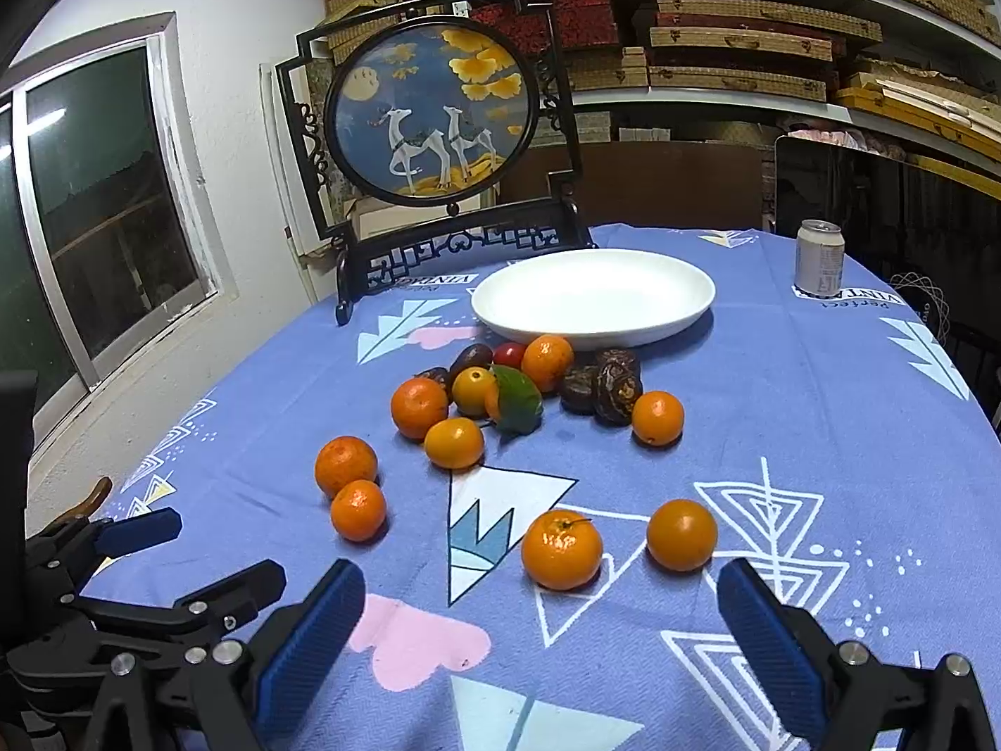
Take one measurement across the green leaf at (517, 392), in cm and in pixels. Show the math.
Real size ≈ 4.6 cm
Endpoints: (515, 368), (521, 433)
Apparent size = √((521 − 515)² + (433 − 368)²) = 65 px
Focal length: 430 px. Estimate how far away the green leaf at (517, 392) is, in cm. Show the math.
Distance = focal length × real size / apparent size = 430 × 4.6 / 65 = 30.4 cm
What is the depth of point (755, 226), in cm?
104.6
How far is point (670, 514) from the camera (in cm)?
20.4
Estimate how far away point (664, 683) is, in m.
0.16
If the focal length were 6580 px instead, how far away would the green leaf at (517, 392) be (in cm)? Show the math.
Distance = focal length × real size / apparent size = 6580 × 4.6 / 65 = 465.7 cm
